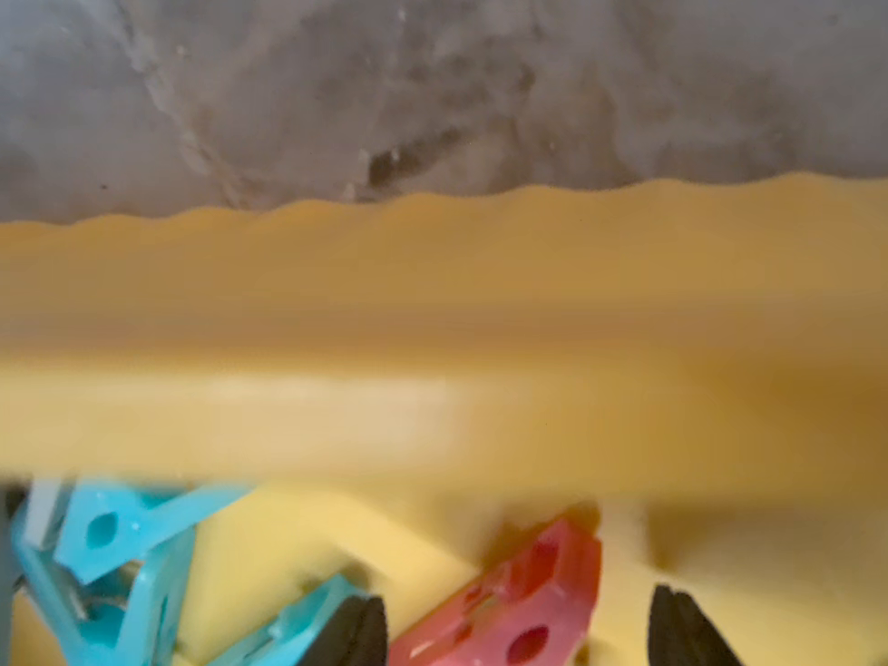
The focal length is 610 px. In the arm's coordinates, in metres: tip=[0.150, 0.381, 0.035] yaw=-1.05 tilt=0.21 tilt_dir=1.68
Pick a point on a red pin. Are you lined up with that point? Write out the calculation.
Red pin: at (511, 642)
Where the gripper would land: (525, 625)
Gap right in the picture ≈ -0.002 m
Gap up in the picture ≈ -0.003 m
Picture right, in the arm's axes = (cos(yaw), sin(yaw)) = (cos(-1.05), sin(-1.05)) = (0.498, -0.867)
Picture up, in the arm's axes = (-sin(yaw), cos(yaw)) = (0.867, 0.498)
Move = gap right × picture right + gap up × picture up = -0.002 × (0.498, -0.867) + (-0.003) × (0.867, 0.498) = (-0.004, 0.000) m
Goal = tip + move = (0.150, 0.381) + (-0.004, 0.000) = (0.146, 0.381) m
Length of the move = √((-0.004)² + 0.000²) = 0.004 m
Lined up (within 0.02 m)? 0.004 < 0.02, so yes
